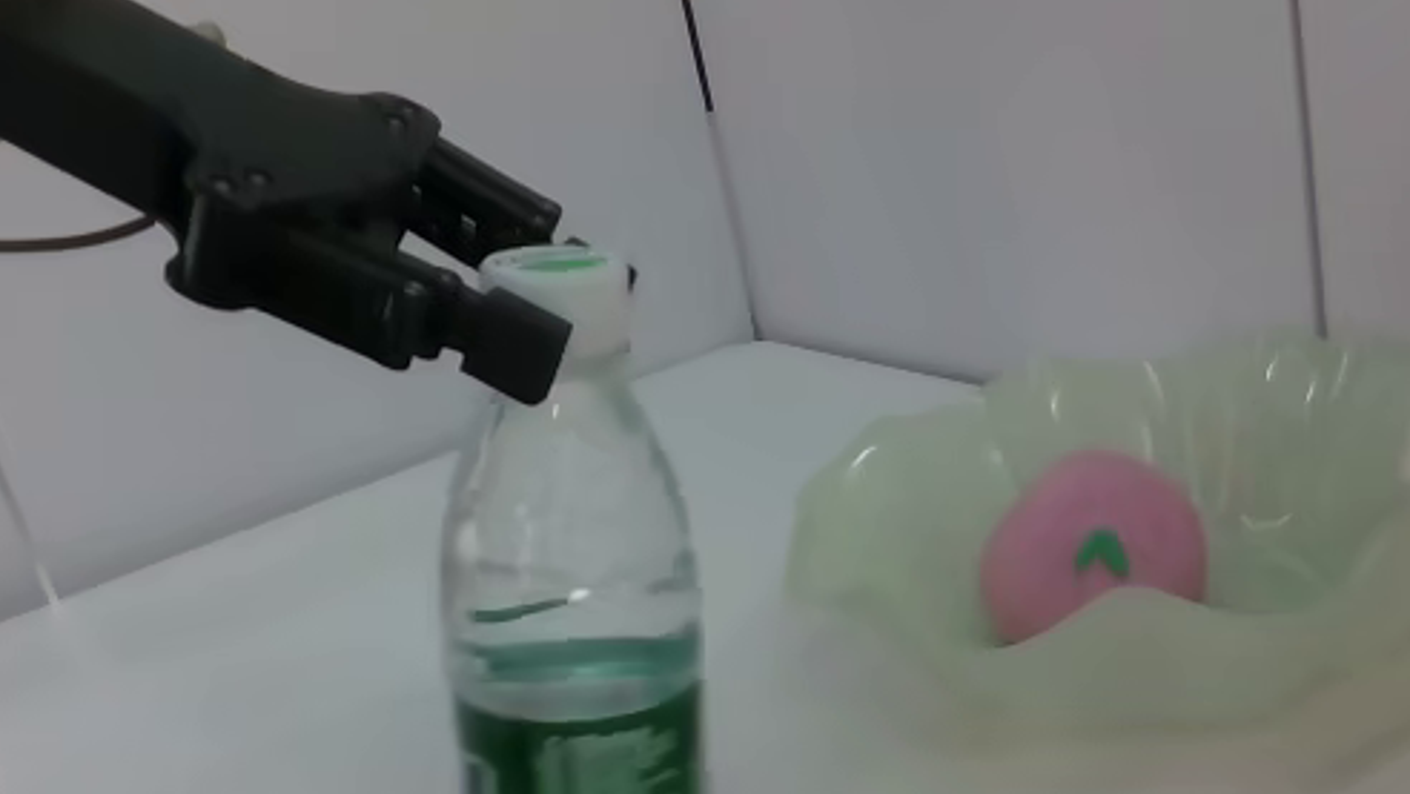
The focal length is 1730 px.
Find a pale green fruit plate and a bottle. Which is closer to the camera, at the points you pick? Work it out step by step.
Pale green fruit plate: pixel (1331, 460), depth ~ 55.2 cm
Bottle: pixel (571, 591), depth ~ 37.9 cm
Compare the depths: 37.9 < 55.2
Closer: bottle
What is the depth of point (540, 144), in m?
0.854
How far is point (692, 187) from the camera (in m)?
0.899
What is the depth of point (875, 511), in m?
0.566
